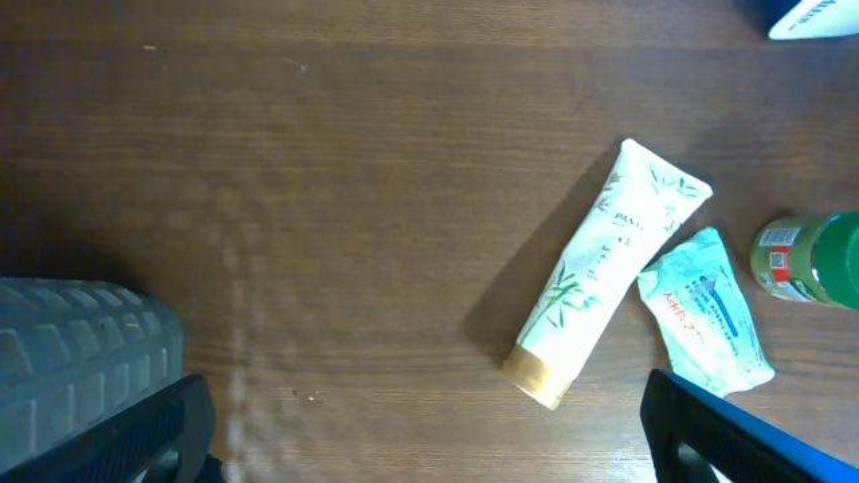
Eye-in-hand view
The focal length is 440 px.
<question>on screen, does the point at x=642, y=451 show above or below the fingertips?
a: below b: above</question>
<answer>a</answer>
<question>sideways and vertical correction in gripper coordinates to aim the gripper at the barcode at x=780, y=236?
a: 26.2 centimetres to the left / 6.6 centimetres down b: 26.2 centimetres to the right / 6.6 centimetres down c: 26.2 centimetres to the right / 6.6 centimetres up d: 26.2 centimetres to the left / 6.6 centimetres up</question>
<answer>b</answer>
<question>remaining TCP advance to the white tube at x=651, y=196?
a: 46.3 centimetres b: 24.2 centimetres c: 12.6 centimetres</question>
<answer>b</answer>
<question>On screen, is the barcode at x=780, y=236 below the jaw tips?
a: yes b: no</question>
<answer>b</answer>
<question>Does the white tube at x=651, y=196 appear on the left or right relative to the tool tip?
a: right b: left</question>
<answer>a</answer>
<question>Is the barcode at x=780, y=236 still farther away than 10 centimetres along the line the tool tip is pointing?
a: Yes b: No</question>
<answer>a</answer>
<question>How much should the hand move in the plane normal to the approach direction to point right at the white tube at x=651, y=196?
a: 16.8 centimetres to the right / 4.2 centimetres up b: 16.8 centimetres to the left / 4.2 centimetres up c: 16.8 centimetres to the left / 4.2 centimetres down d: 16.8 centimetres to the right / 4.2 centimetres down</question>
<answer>d</answer>
